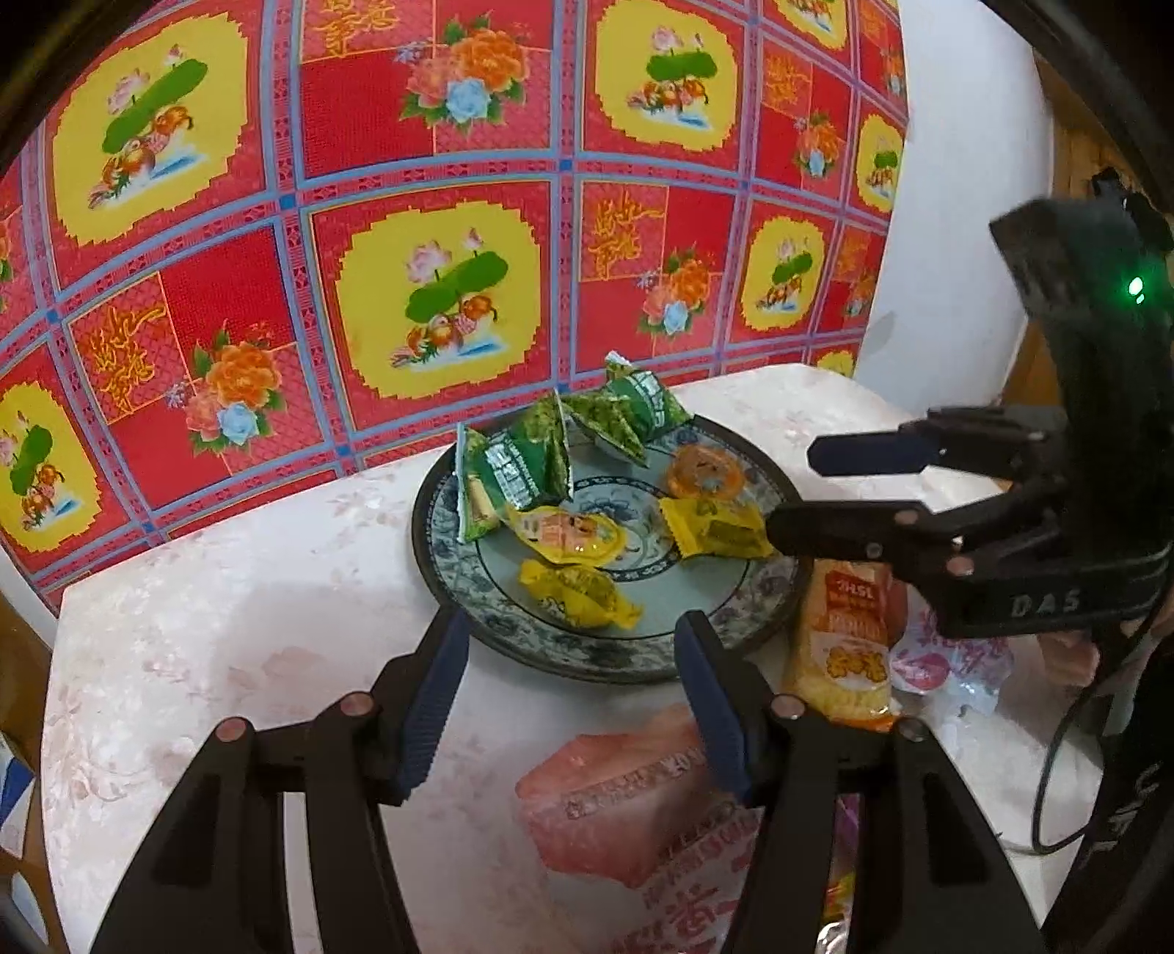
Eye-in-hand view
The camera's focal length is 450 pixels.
Give an estimate of the overall length of the yellow snack located at x=580, y=594. (Unit: cm) Round it. Just the number.
5
please estimate depth for the blue-patterned plate
(Unit: cm) Round it. Just the number.
16
the yellow snack located at x=580, y=594, width
(Unit: cm) Round it. Just the number.
2
